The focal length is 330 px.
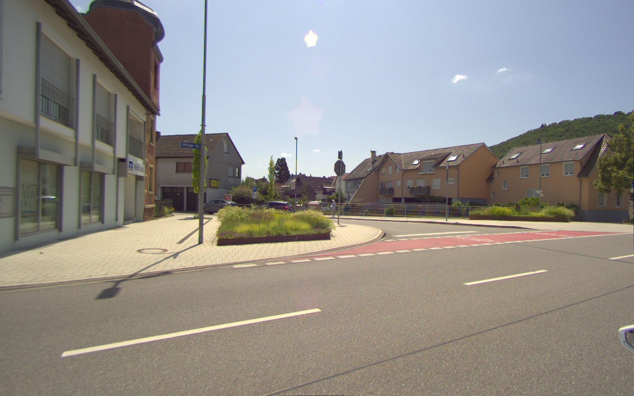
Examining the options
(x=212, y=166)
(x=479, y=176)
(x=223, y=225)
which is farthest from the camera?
(x=479, y=176)

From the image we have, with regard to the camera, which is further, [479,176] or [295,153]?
[479,176]

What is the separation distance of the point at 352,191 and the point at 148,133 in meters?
52.5

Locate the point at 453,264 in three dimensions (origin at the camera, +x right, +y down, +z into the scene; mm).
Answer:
(3145, 1452, 7632)

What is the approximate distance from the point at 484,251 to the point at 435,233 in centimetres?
495

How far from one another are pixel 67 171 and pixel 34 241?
268 centimetres

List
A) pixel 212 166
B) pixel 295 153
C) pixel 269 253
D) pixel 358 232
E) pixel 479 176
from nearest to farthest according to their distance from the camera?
pixel 269 253 < pixel 358 232 < pixel 295 153 < pixel 212 166 < pixel 479 176

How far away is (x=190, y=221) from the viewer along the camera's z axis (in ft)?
61.0

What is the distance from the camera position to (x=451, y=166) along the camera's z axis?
46869 millimetres

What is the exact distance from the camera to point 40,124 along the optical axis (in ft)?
27.4

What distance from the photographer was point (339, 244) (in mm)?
10388

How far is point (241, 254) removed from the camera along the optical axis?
27.4 feet

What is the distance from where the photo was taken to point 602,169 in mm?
30445

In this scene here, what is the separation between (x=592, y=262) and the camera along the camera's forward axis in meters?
8.18

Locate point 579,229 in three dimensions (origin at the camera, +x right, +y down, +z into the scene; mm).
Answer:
(14200, 1518, 17759)

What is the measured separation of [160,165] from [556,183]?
1889 inches

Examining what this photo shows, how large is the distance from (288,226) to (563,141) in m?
43.5

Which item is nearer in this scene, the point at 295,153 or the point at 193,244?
the point at 193,244

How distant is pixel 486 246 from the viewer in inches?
417

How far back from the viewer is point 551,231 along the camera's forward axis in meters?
16.0

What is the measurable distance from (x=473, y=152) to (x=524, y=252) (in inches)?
1630

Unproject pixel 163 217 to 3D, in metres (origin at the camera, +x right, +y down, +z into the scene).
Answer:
(-10.14, 1.08, 21.18)
